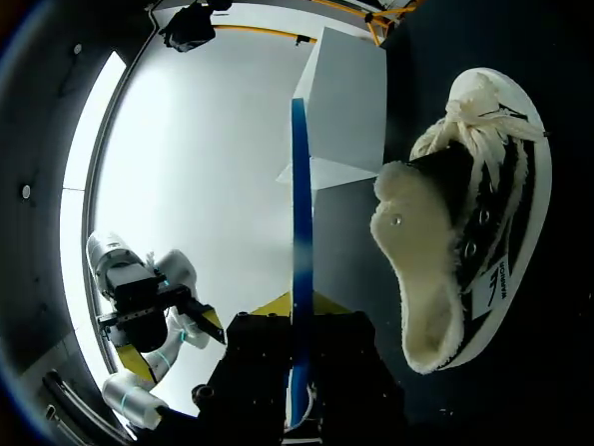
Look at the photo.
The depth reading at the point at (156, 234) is 4 feet.
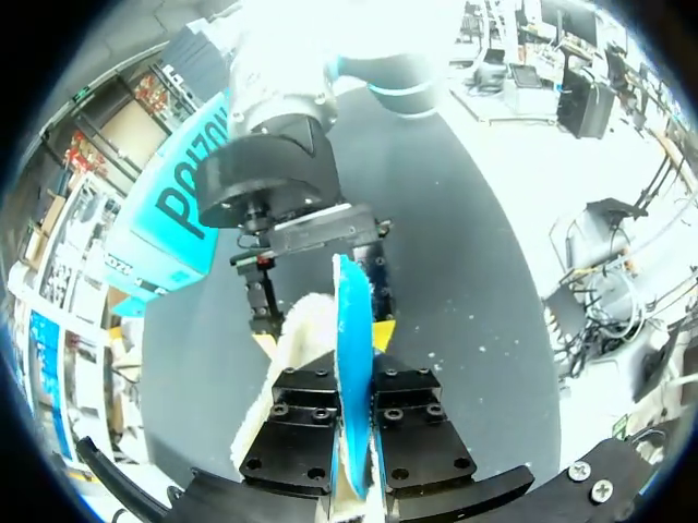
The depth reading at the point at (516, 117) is 4 feet.
